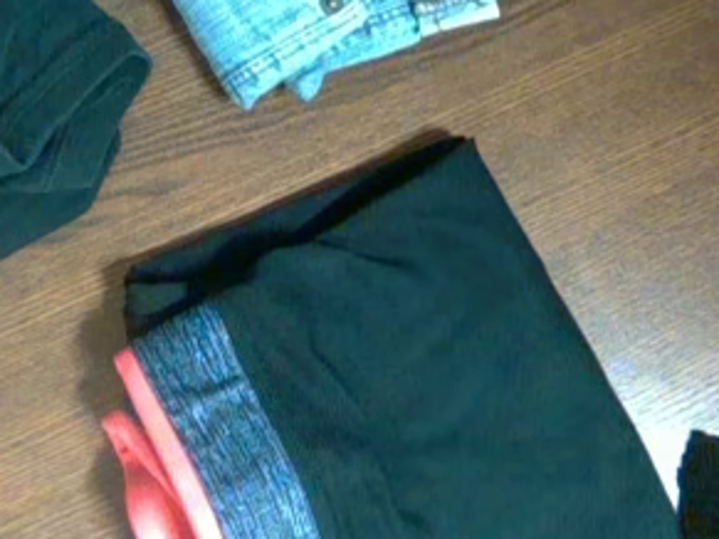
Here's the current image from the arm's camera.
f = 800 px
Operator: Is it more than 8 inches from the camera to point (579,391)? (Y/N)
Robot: Y
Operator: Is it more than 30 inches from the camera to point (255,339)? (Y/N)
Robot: N
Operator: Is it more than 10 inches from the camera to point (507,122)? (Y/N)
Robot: Y
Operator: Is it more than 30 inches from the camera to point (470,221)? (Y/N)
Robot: N
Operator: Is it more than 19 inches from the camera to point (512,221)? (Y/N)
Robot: N
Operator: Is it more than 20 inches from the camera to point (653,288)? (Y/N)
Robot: N
